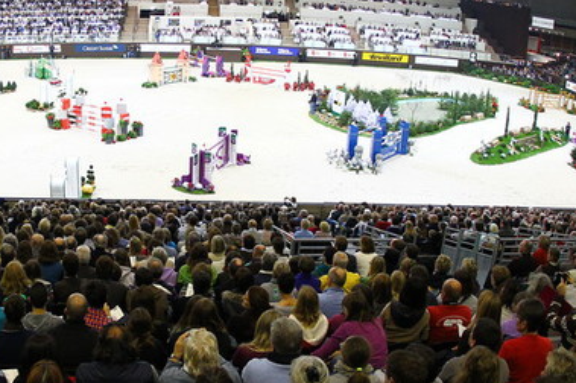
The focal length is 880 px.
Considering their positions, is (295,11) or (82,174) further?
(295,11)

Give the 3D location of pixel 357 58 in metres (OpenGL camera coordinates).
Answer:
(3.71, 7.20, -48.34)

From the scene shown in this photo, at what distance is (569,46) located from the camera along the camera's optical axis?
51.8m

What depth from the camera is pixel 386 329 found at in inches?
291

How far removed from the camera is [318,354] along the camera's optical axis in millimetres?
6485

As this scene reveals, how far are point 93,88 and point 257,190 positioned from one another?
638 inches

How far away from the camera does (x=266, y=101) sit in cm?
3709

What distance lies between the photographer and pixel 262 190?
24.2 metres

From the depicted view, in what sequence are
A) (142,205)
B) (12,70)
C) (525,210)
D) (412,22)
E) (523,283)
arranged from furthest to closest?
(412,22), (12,70), (525,210), (142,205), (523,283)

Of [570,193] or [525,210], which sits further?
[570,193]

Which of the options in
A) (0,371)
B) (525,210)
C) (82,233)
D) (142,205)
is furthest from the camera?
(525,210)

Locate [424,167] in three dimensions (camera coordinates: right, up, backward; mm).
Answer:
(4197, 731, -28016)

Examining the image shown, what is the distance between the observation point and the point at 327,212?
20.3 metres

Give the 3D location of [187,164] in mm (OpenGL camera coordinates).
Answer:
(-3015, 800, -26206)

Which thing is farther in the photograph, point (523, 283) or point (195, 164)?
point (195, 164)

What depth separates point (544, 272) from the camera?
36.8 feet

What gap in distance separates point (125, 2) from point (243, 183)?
105 ft

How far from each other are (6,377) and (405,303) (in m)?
3.34

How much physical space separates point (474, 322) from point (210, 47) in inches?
1655

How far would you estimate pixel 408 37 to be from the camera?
50.9 meters

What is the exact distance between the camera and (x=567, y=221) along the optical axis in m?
19.2

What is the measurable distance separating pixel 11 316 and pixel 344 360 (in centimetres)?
253

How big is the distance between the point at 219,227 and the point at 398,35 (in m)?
38.7
